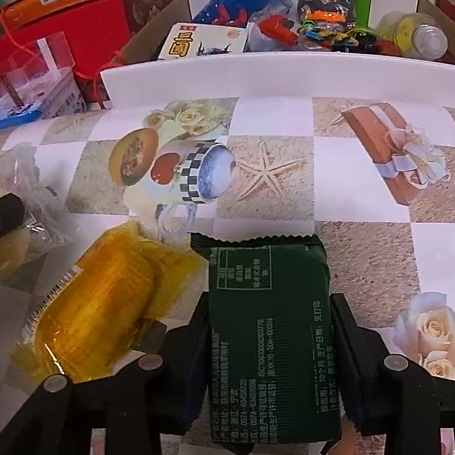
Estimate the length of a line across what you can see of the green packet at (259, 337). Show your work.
Physical size ≈ 3.8 cm
Endpoints: (211, 341), (332, 332)
Apparent size = √((332 − 211)² + (341 − 332)²) = 121 px
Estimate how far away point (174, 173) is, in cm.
22.0
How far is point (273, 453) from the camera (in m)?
0.123
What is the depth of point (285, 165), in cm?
21.8
